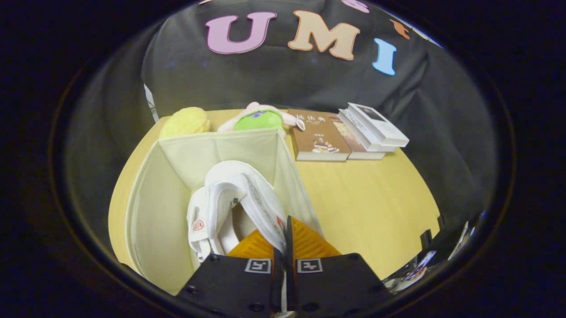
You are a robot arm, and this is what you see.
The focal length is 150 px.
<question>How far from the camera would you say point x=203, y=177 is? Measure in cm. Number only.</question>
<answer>24</answer>
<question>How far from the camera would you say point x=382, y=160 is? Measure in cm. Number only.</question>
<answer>47</answer>
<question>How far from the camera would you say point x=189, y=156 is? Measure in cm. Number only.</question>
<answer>20</answer>
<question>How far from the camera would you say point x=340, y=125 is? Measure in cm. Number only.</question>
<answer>54</answer>
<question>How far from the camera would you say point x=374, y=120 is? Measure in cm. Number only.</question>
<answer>49</answer>
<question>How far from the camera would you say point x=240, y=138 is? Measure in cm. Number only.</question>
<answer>20</answer>
